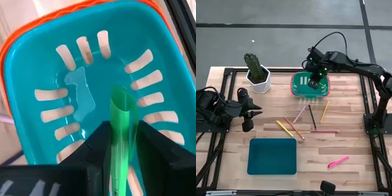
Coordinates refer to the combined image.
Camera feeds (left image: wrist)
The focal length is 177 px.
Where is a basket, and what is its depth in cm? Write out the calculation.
Pixel: (181, 81)
Opposite edges: (2, 83), (192, 79)
Apparent span = √((192 - 2)² + (83 - 79)²) = 190 px
Real span ≈ 17.3 cm
Depth = focal length · real span / apparent span = 177 · 17.3 / 190 = 16.1 cm
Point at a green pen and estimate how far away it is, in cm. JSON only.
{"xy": [122, 128], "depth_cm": 10.2}
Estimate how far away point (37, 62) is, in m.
0.197
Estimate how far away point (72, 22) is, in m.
0.176
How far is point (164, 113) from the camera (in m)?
0.237
